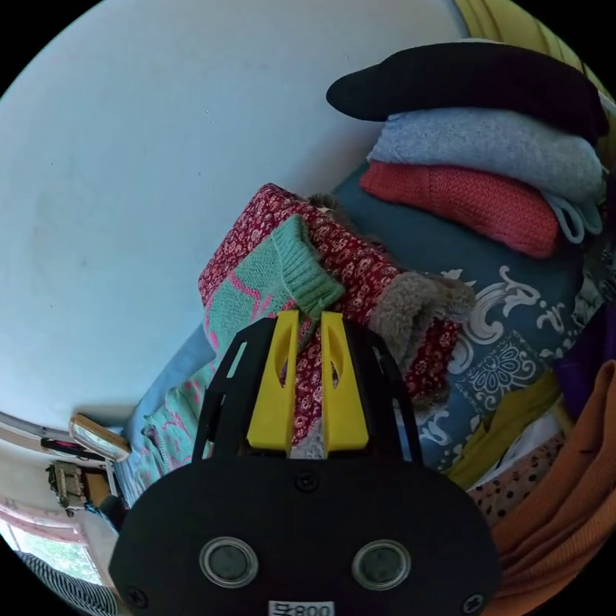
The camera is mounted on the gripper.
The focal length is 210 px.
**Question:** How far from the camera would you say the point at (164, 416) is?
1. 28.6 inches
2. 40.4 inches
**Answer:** 1

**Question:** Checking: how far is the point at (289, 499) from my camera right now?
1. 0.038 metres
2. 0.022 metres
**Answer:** 1

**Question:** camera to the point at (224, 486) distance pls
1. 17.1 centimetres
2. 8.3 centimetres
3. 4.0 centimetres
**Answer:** 3

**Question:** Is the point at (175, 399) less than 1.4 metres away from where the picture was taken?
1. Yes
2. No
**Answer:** 1

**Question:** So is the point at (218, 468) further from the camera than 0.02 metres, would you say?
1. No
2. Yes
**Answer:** 2

